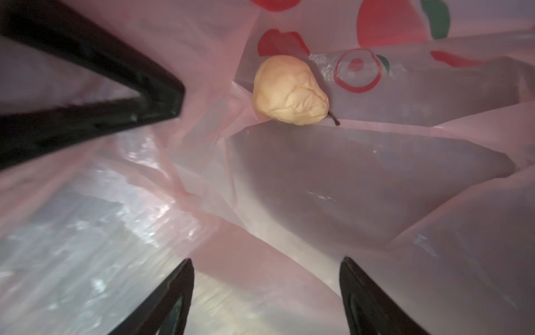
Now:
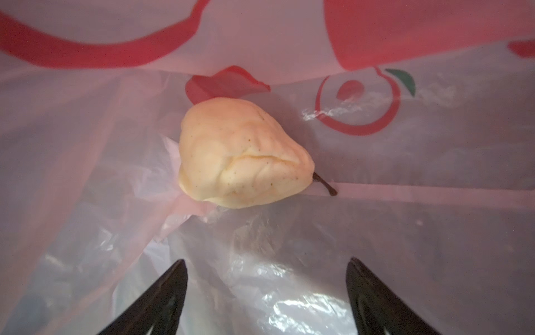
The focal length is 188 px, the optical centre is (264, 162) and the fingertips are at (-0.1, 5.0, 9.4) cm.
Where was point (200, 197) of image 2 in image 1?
[273, 108]
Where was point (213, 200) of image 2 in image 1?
[278, 108]
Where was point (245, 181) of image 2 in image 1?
[300, 100]
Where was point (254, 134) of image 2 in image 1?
[308, 76]
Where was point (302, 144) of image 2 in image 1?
[325, 92]
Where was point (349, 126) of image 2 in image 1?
[351, 87]
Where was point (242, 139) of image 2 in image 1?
[303, 77]
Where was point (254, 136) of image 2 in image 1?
[308, 77]
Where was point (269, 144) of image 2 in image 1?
[314, 84]
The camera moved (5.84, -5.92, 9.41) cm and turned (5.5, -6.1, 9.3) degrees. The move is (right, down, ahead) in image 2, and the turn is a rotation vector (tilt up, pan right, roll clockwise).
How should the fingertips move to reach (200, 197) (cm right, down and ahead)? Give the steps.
In image 1: (273, 108)
Lens distortion: small
Corrected for the turn = (273, 108) rotated by (-5.5, 6.1, -9.3) degrees = (285, 124)
Parallax in x = 285 - 200 = 85 px
Pixels from centre = 285 - 264 = 21 px
Depth = (focal length × move right - pixels from centre × move ahead) / parallax = (188 × 5.84 - 21 × 9.41) / 85 = (1097.92 - 197.61) / 85 = 900.31 / 85 = 10.6 cm
Right of the camera ≈ -3.6 cm
Down from the camera ≈ 1.8 cm
Offset = (right, down, depth) - fingertips = (-3.6, 1.8, 10.6) - (-0.1, 5.0, 9.4) = (-3.5, -3.2, 1.2) cm
Is that point where the fingertips would close? no
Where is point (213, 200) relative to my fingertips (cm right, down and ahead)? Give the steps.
In image 1: (278, 108)
Lens distortion: small
Corrected for the turn = (278, 108) rotated by (-5.5, 6.1, -9.3) degrees = (290, 123)
Parallax in x = 290 - 213 = 77 px
Pixels from centre = 290 - 264 = 26 px
Depth = (focal length × move right - pixels from centre × move ahead) / parallax = (188 × 5.84 - 26 × 9.41) / 77 = (1097.92 - 244.66) / 77 = 853.26 / 77 = 11.1 cm
Right of the camera = (x - centre x) × depth / focal length = (213 - 264) × 11.1 / 188 = -3.0 cm
Down from the camera = (y - centre y) × depth / focal length = (200 - 162) × 11.1 / 188 = 2.2 cm
Offset = (right, down, depth) - fingertips = (-3.0, 2.2, 11.1) - (-0.1, 5.0, 9.4) = (-2.9, -2.8, 1.7) cm
Is that point where the fingertips would close? no
